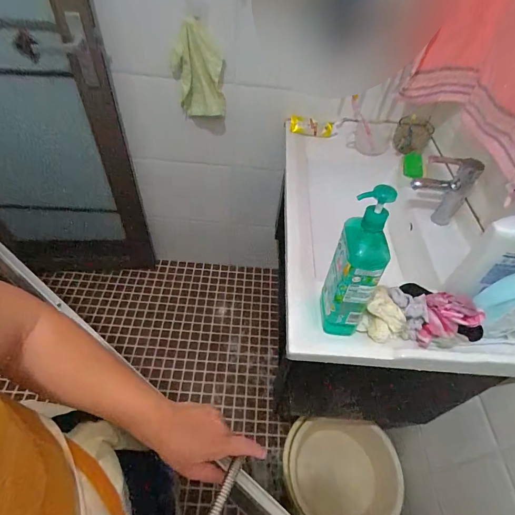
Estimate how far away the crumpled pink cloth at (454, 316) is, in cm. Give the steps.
Endpoints: (417, 341), (484, 314)
Real size ~ 13.0 cm
Apparent size = sqrt((484 - 417)**2 + (341 - 314)**2) = 72 px
Focal length ~ 330 px
Depth = focal length * real size / apparent size = 330 * 13.0 / 72 = 59.6 cm
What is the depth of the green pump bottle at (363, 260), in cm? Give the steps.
Endpoints: (386, 184), (334, 334)
Real size ~ 25.7 cm
Apparent size = sqrt((386 - 334)**2 + (334 - 184)**2) = 159 px
Depth = focal length * real size / apparent size = 330 * 25.7 / 159 = 53.3 cm
